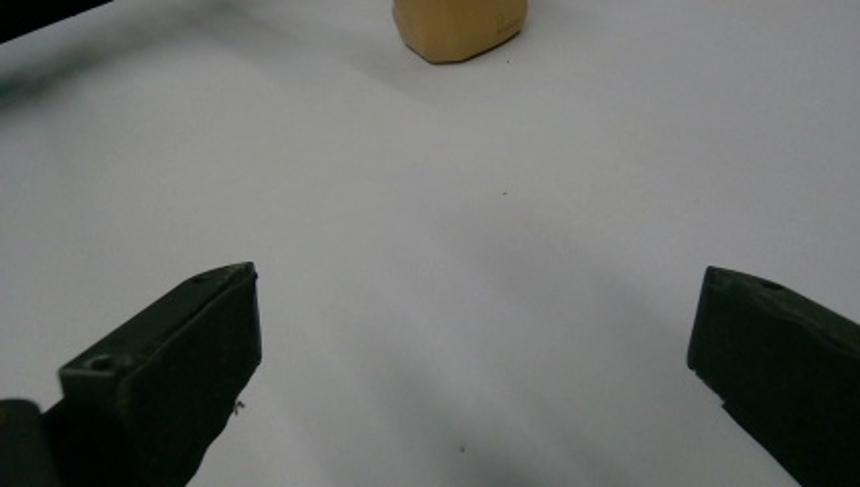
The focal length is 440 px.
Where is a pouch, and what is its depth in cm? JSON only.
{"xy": [461, 27], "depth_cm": 25.8}
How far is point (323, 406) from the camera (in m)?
0.15
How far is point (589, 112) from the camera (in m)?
0.22
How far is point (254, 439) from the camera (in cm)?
14.9
